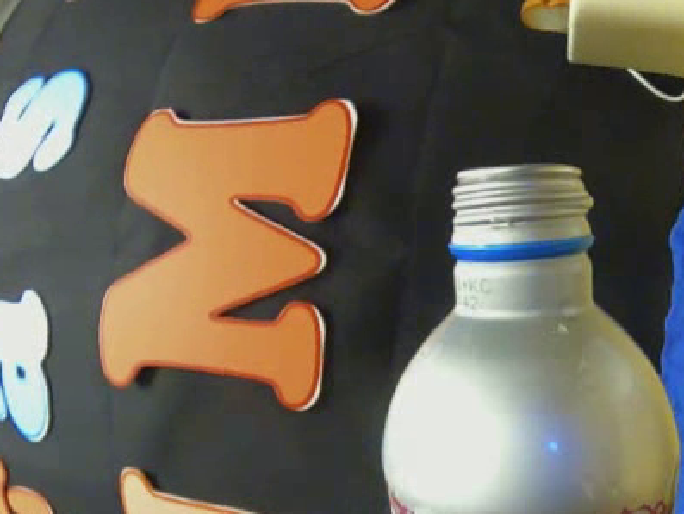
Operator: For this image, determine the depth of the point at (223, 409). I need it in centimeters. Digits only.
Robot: 59.5
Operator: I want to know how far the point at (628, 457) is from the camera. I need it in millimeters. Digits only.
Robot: 72
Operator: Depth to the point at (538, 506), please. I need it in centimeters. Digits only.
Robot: 7.0
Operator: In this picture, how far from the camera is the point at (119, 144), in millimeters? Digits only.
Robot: 737
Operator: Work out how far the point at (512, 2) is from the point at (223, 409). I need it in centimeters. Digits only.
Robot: 61.0
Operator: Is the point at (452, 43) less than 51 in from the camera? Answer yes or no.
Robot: Yes
